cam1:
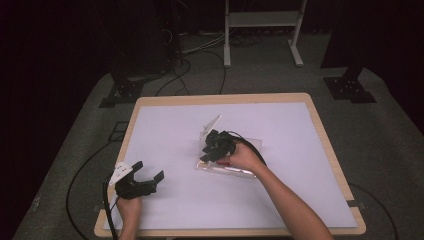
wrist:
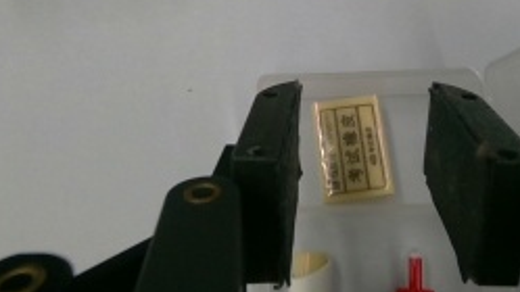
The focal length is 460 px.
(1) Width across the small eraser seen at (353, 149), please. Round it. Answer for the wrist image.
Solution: 2 centimeters.
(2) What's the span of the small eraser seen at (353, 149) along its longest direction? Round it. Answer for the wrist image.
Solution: 3 centimeters.
